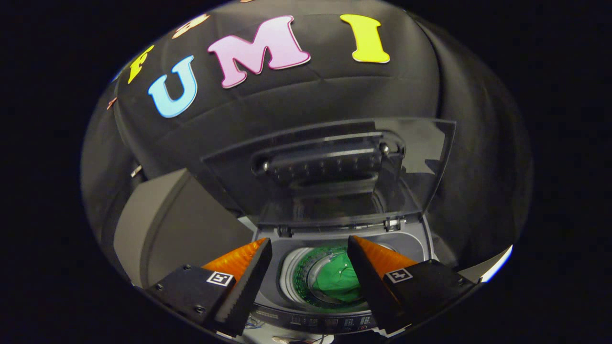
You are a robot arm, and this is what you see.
(1) How far is the top-loading washing machine at (411, 241) away from point (238, 103)?
Solution: Best guess: 754 mm.
(2) Which is further off, point (419, 80) or the top-loading washing machine at (411, 241)?
Solution: My answer is point (419, 80).
(3) Point (349, 116) farther than point (249, 237) by?
Solution: Looks like 265 mm.
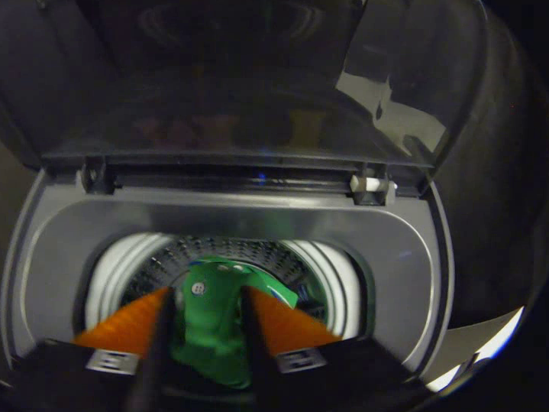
(4) How far is point (164, 167) away from point (319, 139)?
Solution: Best guess: 143 mm.
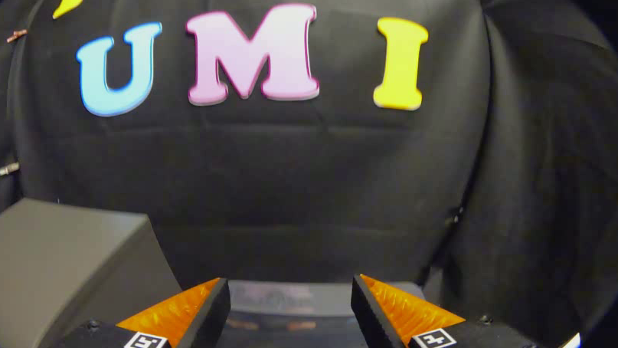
(5) How far is point (210, 172) away from point (138, 277)?
Solution: Best guess: 504 mm.
